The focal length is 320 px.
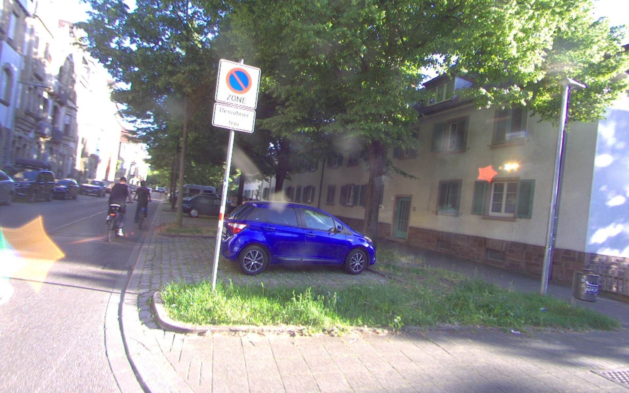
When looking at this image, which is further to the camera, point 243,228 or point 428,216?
point 428,216

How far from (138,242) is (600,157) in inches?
570

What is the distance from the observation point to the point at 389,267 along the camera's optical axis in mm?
8762

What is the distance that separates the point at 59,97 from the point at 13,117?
28.7ft

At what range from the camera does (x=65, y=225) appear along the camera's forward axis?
440 inches

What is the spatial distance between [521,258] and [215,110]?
11581 mm

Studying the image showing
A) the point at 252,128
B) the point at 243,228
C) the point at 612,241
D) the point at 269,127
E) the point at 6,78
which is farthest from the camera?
the point at 6,78

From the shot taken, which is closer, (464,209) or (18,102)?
(464,209)

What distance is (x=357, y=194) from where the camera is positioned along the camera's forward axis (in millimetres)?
21714

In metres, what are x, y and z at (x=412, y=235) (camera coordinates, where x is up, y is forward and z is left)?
(-1.48, 16.51, -4.94)

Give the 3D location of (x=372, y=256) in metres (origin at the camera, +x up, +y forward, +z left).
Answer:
(-1.19, 7.86, -1.39)

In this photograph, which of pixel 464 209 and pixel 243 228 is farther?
pixel 464 209

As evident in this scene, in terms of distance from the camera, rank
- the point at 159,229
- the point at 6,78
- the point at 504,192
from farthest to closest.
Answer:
1. the point at 6,78
2. the point at 159,229
3. the point at 504,192

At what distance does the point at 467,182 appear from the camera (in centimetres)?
1397

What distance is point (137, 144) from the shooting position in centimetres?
2518

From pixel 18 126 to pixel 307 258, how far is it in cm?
2870

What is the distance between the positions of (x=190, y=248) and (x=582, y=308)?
32.6ft

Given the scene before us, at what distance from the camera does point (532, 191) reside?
11437mm

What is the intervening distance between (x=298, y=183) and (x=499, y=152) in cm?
2084

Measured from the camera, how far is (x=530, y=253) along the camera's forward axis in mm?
11252

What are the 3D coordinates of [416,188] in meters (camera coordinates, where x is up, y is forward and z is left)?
(0.85, 16.75, -5.21)

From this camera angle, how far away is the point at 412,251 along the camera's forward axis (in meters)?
14.8

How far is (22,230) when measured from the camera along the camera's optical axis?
29.9 ft
